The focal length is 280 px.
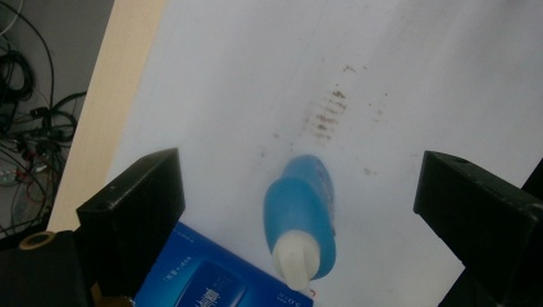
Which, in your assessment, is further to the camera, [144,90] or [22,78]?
[22,78]

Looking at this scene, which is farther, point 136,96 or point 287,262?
point 136,96

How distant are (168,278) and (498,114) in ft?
1.375

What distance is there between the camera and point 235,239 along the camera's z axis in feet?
1.323

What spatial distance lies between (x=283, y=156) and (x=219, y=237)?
0.155 metres

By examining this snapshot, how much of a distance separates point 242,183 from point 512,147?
330mm

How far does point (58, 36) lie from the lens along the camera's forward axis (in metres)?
1.248

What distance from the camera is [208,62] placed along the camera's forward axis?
0.378 meters

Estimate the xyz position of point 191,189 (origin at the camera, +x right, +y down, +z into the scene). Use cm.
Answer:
(-11.8, 5.3, 40.7)

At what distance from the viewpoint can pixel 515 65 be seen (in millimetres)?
307

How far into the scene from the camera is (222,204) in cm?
40.0

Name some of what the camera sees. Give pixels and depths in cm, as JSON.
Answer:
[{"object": "bottle", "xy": [301, 216], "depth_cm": 20.7}]

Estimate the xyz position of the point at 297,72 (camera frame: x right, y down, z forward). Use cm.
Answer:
(3.3, -10.4, 35.6)

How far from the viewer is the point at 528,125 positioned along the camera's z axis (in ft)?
1.025

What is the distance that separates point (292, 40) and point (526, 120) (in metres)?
0.286

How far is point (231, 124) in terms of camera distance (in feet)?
1.254

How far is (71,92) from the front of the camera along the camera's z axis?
4.161 feet
